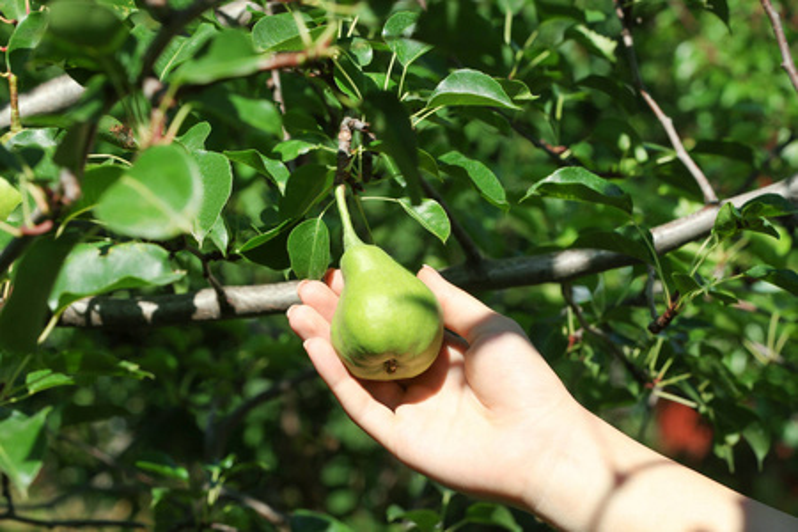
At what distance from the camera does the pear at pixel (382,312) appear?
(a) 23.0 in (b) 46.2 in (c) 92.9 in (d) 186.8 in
a
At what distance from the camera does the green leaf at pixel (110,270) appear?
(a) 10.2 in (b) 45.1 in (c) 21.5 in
c
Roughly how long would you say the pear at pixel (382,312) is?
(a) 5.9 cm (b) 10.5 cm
b
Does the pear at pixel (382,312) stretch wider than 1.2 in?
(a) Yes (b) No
a
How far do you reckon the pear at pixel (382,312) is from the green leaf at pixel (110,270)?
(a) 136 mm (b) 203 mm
a
